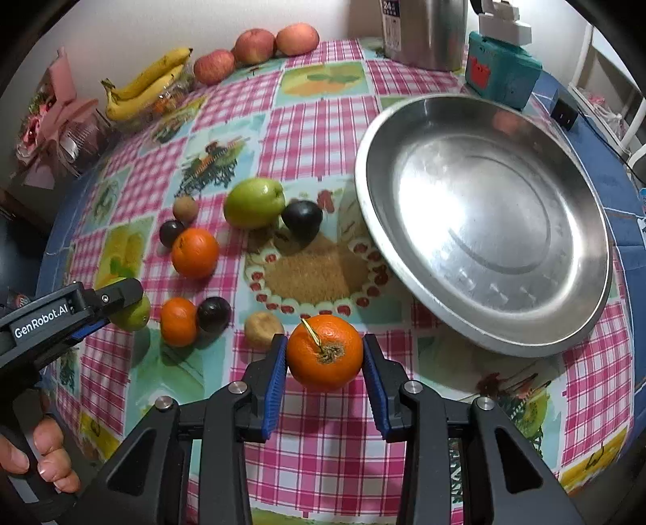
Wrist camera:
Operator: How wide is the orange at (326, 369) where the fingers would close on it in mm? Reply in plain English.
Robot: 33 mm, roughly.
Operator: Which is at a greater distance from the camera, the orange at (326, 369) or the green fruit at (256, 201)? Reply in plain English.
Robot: That's the green fruit.
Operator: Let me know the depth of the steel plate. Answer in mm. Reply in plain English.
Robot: It's roughly 160 mm from the lens.
